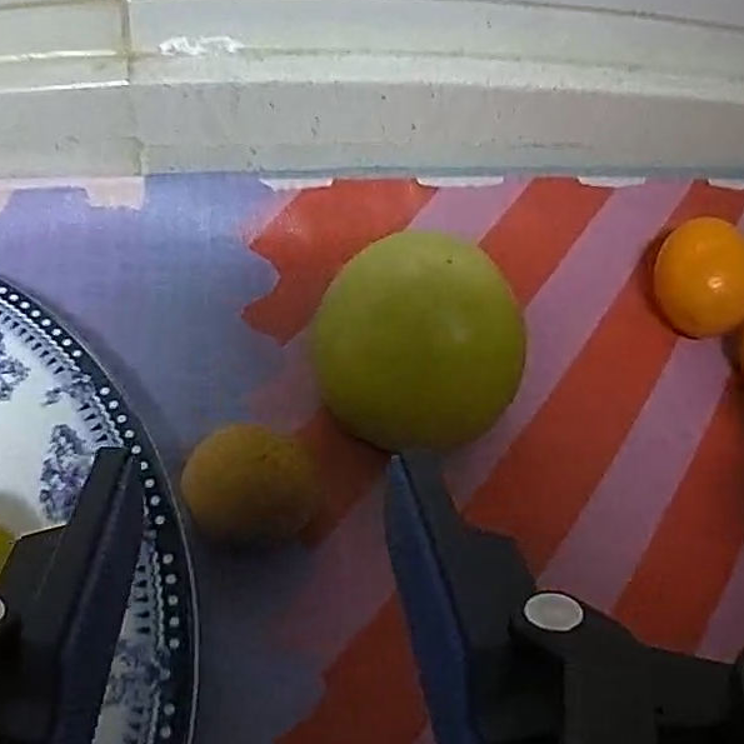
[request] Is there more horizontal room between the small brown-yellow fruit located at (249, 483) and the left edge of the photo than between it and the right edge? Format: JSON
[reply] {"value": "no"}
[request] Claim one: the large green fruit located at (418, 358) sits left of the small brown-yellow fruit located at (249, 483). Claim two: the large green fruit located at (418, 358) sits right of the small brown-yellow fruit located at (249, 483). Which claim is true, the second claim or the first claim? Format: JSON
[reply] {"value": "the second claim"}
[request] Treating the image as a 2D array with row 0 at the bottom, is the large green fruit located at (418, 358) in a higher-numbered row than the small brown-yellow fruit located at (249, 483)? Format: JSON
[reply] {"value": "yes"}
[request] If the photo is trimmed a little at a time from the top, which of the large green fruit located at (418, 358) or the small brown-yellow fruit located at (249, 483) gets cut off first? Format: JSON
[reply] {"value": "the large green fruit"}
